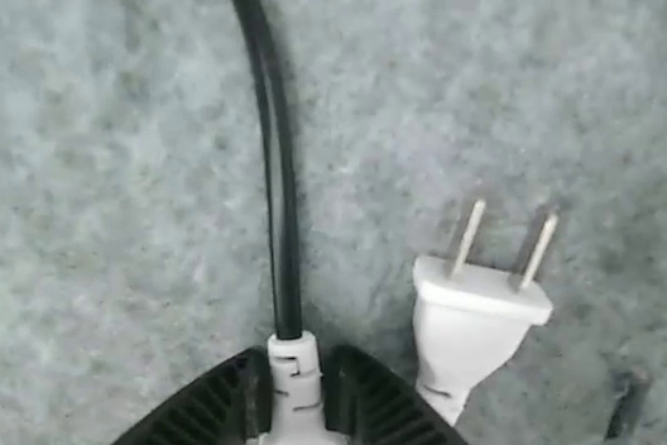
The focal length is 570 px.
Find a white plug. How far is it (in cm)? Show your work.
Pixel: (474, 311)
Edges: (434, 256), (523, 337)
Size in pixels = √((523 − 434)² + (337 − 256)²) = 120 px
True size ≈ 2.5 cm
Depth = focal length × true size ÷ size in pixels = 570 × 2.5 ÷ 120 = 11.9 cm
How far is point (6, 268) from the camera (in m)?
0.111
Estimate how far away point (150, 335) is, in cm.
11.9
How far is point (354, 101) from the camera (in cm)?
10.0
